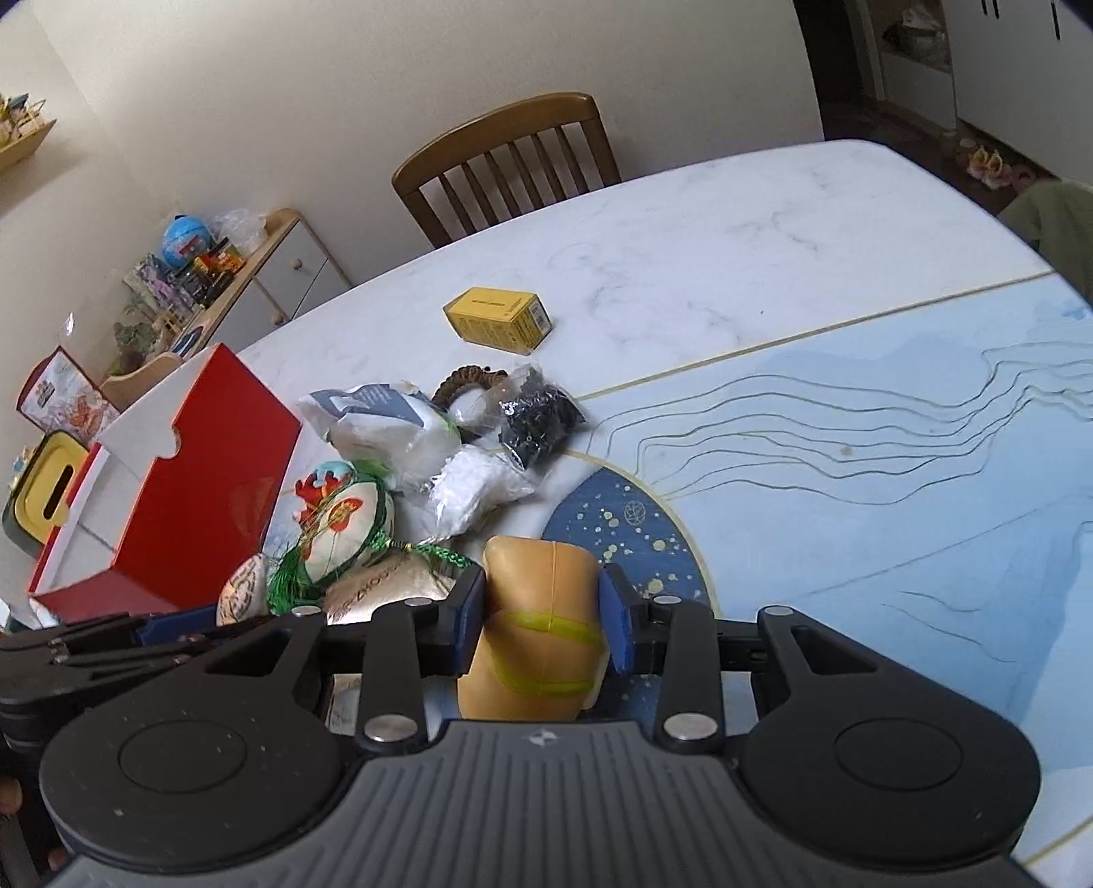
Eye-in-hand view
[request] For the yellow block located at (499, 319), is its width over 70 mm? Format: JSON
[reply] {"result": false}
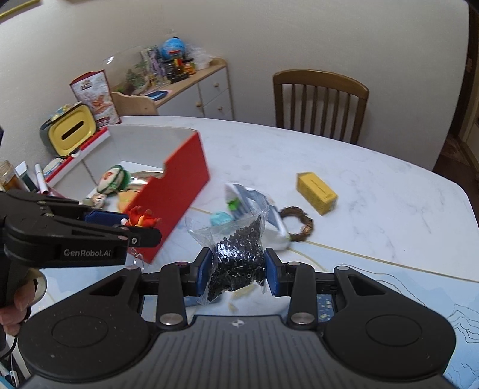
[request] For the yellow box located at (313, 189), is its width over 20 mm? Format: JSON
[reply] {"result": true}
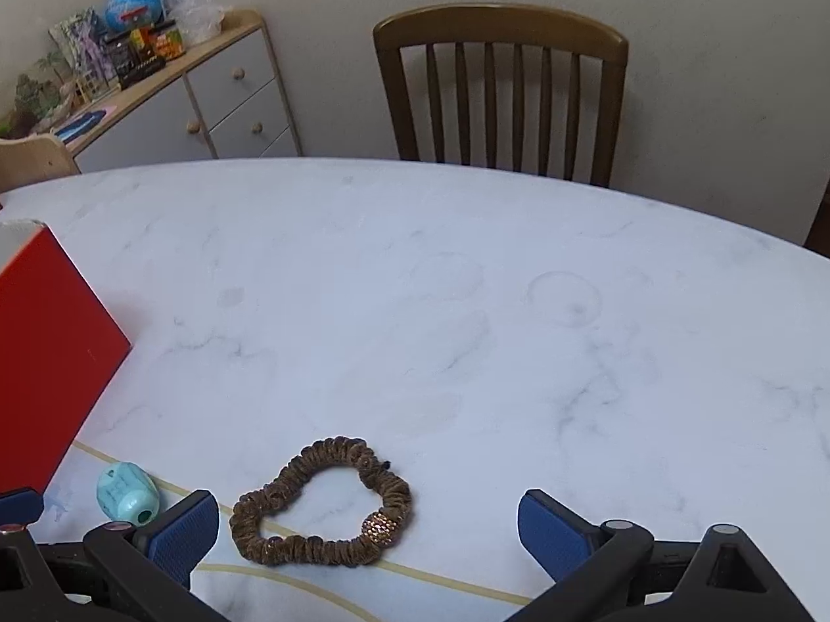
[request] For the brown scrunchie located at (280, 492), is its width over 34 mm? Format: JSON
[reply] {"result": true}
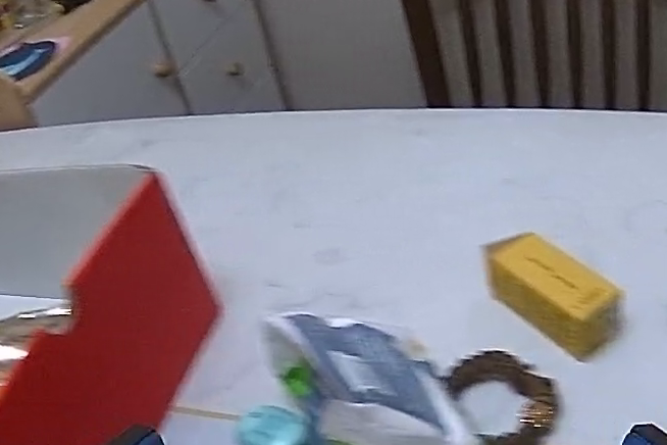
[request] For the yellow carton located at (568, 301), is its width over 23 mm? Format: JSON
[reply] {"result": true}
